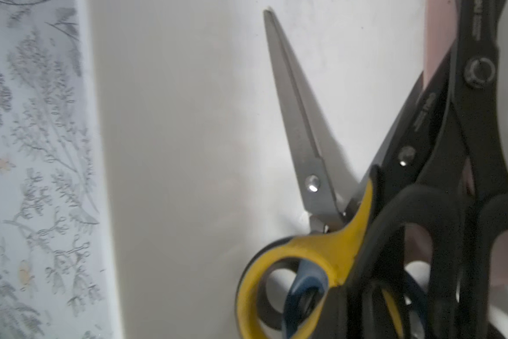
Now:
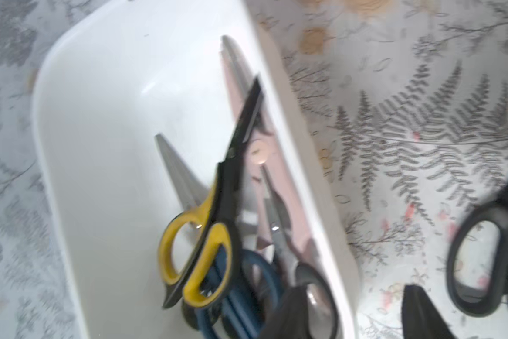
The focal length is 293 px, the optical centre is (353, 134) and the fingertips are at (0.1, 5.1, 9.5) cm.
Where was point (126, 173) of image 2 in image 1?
[206, 57]
